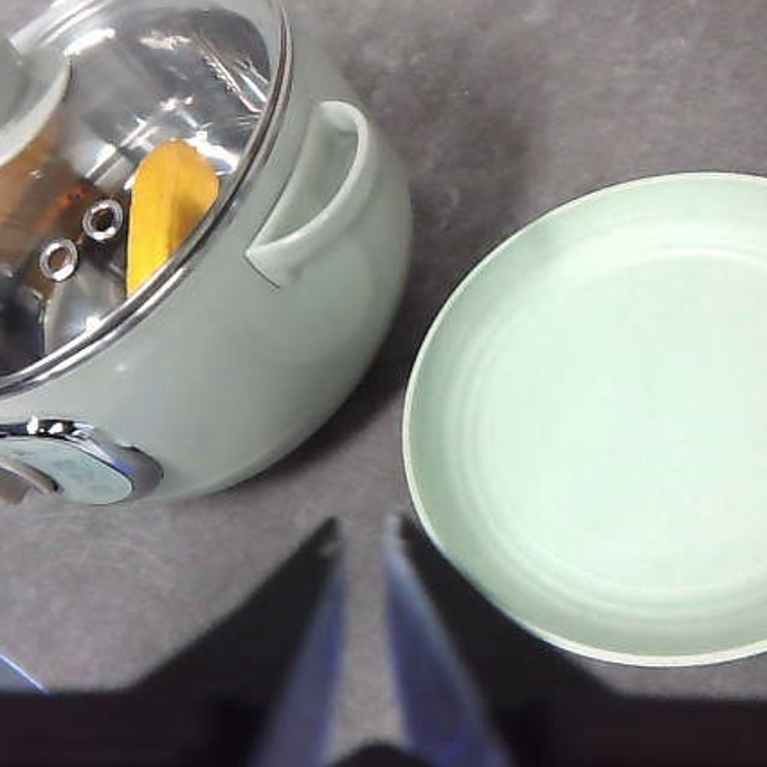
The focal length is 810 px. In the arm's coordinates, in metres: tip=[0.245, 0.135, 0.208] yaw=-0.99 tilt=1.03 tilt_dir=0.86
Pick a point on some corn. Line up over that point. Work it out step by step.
Corn: pixel (168, 200)
Spot straight below the gripper: (592, 745)
Gap right in the image ~ -0.149 m
Gap up in the image ~ 0.236 m
Image right, in the arm's axes = (cos(yaw), sin(yaw)) = (cos(-0.99), sin(-0.99)) = (0.549, -0.836)
Image up, in the arm's axes = (-sin(yaw), cos(yaw)) = (0.836, 0.549)
Move = gap right * image right + gap up * image up = -0.149 * (0.549, -0.836) + 0.236 * (0.836, 0.549) = (0.115, 0.254) m
Target = tip + move = (0.245, 0.135) + (0.115, 0.254) = (0.360, 0.389) m
Length of the move = sqrt(0.115**2 + 0.254**2) = 0.279 m
Lined up already (within 0.02 m)? 0.279 >= 0.02, so no
